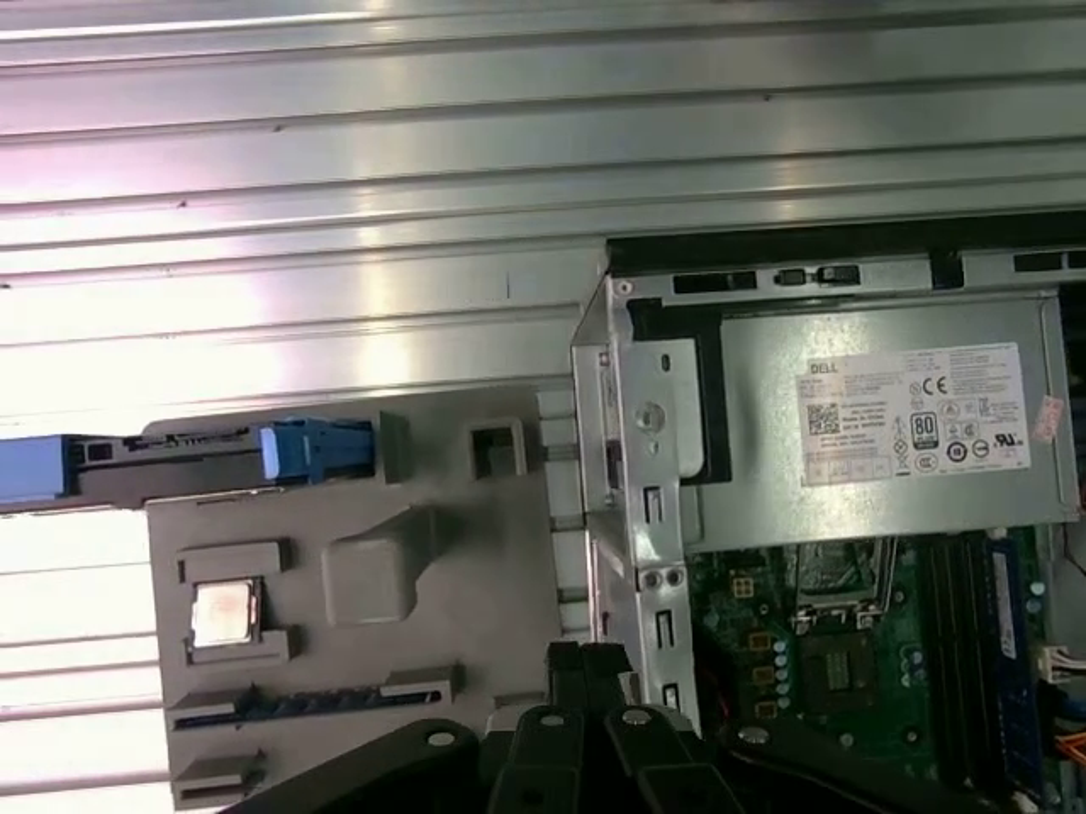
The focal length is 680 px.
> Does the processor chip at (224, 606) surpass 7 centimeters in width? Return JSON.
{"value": false}
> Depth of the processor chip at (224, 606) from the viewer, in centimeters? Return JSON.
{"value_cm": 35.5}
